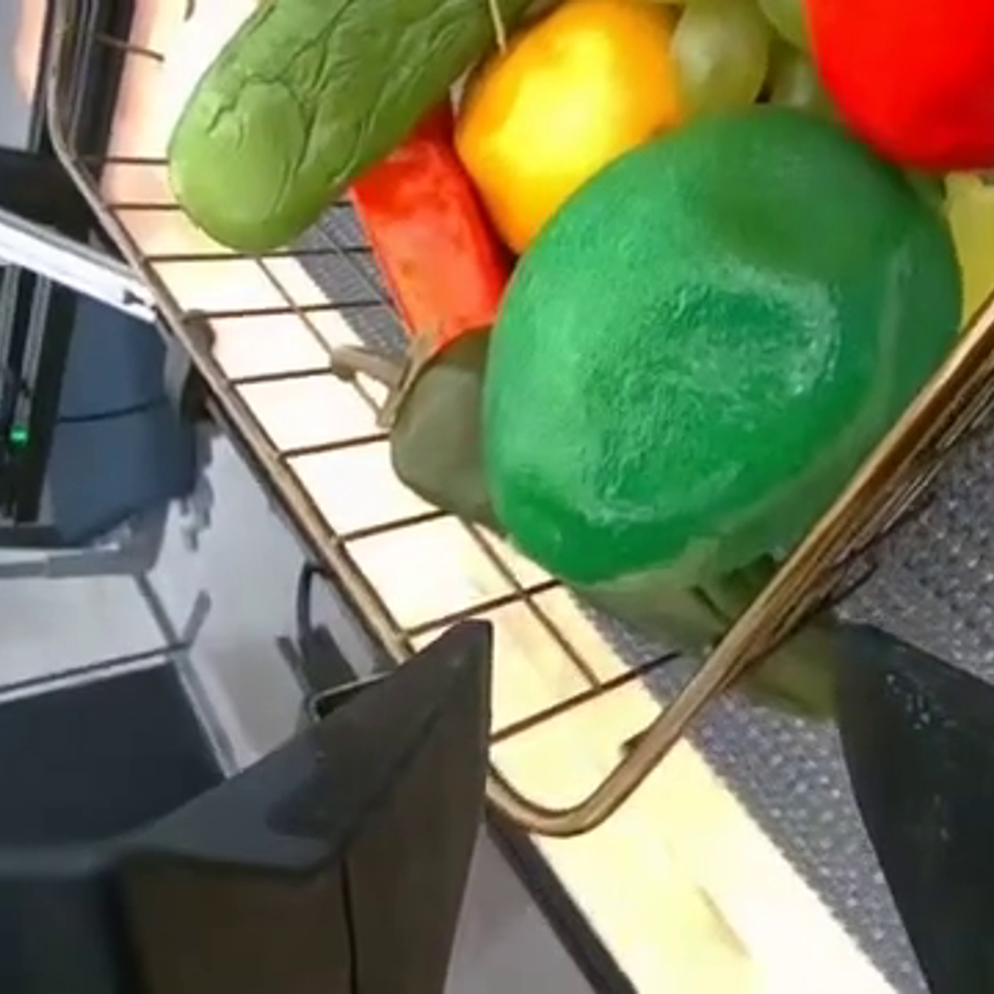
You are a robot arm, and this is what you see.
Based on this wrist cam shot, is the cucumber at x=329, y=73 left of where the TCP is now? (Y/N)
Y
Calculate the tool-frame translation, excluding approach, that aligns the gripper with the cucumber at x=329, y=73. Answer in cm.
To line the gripper up with the cucumber at x=329, y=73 in its own frame, it should move 5.5 centimeters to the left and 7.1 centimeters up.
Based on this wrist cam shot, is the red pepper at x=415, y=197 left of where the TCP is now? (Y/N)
Y
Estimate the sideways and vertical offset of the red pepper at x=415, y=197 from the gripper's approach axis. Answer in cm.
Go 4.6 centimeters to the left and 5.0 centimeters up.
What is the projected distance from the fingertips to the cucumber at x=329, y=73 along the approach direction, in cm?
7.7 centimeters more.
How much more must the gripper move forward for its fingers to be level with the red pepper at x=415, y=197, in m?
About 0.104 meters.
